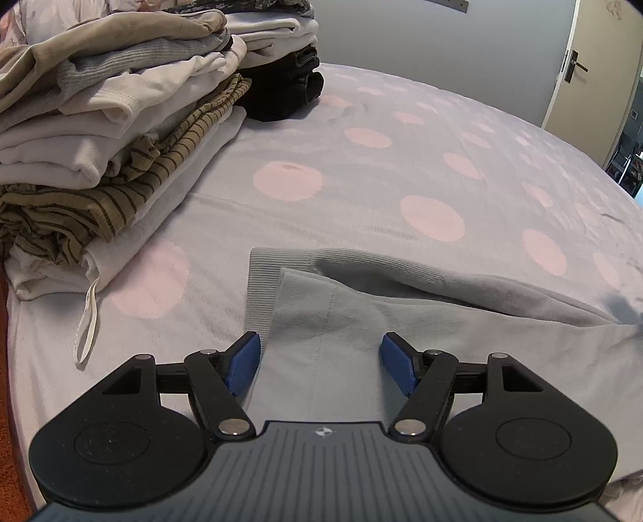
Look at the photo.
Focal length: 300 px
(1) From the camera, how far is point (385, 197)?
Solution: It's 29.8 cm away.
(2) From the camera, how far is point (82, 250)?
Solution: It's 15.7 cm away.
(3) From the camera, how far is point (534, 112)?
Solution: It's 142.2 cm away.
